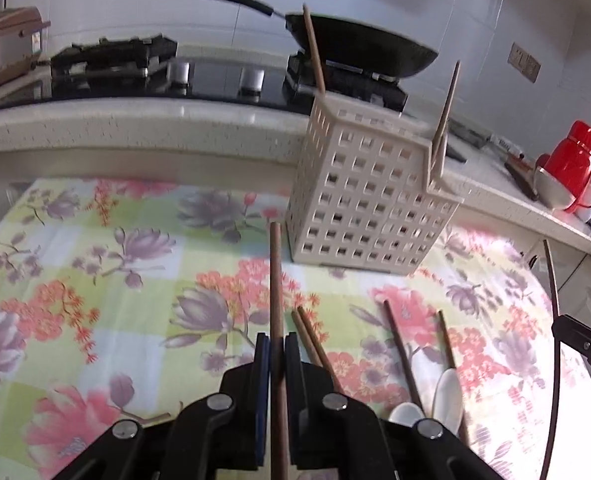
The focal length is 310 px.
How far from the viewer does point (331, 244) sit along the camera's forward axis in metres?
0.281

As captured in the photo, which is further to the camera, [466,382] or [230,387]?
[466,382]

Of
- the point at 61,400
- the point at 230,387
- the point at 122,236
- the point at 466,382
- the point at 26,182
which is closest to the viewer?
the point at 230,387

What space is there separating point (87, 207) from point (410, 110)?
2.481 feet

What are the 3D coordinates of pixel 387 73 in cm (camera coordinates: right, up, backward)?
(16.7, 30.2, -47.5)

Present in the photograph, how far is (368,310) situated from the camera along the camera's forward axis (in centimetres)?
27.0

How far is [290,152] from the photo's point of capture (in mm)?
323

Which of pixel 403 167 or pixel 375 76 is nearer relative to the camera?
pixel 403 167

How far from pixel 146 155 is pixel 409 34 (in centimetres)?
84.8

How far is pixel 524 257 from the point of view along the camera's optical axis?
0.538 meters

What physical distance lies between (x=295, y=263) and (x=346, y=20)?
0.389 metres

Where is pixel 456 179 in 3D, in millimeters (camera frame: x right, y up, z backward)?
(215, 84, -364)

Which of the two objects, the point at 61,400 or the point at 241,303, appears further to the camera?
the point at 241,303

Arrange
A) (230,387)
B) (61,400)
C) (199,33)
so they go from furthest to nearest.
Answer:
(199,33), (61,400), (230,387)

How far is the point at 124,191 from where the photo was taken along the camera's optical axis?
0.318 metres

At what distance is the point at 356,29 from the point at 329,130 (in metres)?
0.317

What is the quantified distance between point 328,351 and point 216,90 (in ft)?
1.186

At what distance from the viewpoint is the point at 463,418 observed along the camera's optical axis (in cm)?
19.6

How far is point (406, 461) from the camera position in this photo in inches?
2.28

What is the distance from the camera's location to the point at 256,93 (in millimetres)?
384

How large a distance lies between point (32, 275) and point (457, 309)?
0.435 meters

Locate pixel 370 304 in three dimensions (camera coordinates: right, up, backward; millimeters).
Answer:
(71, -59, -277)

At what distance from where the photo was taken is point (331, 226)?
267mm
